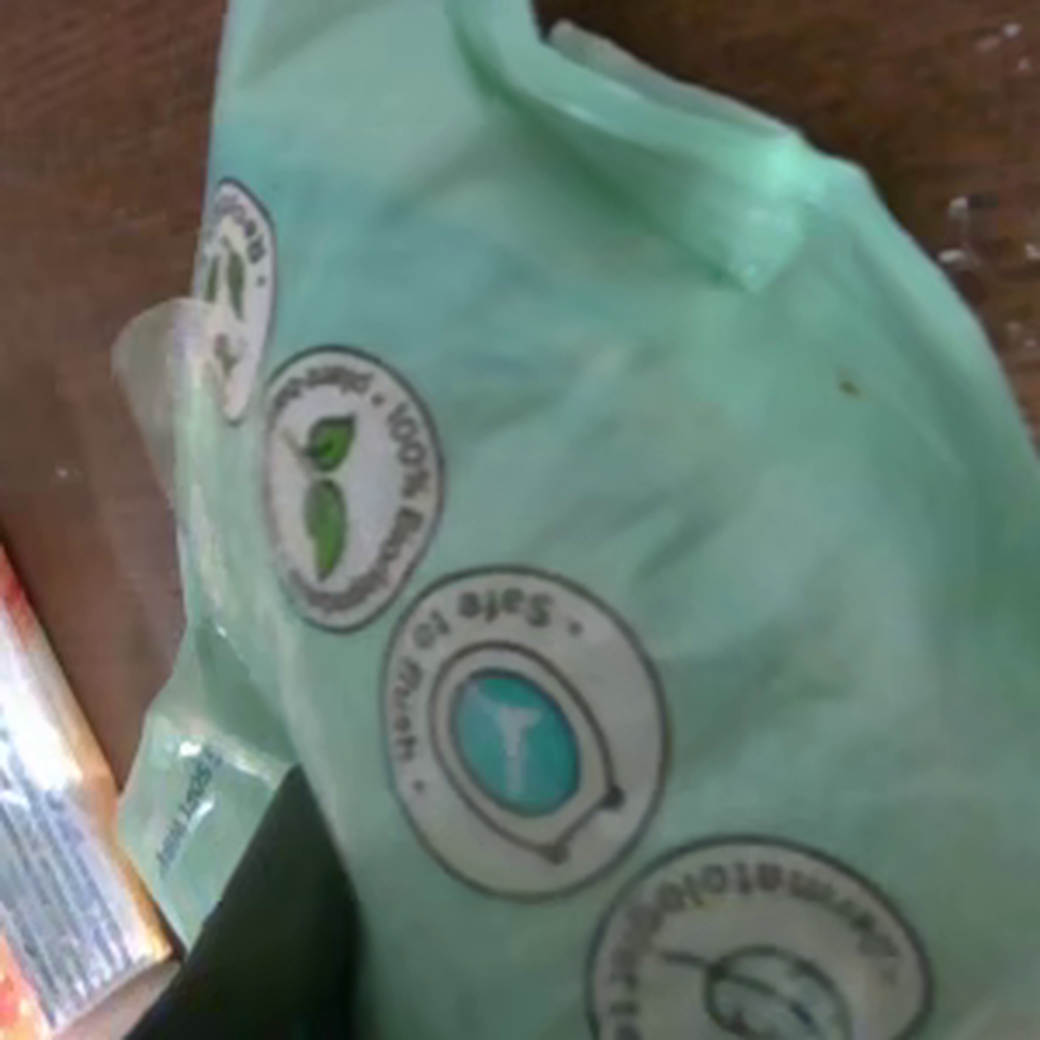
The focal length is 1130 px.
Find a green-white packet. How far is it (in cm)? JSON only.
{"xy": [795, 757], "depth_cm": 6.0}
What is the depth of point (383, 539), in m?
0.069
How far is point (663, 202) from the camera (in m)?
0.069
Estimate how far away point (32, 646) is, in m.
0.160
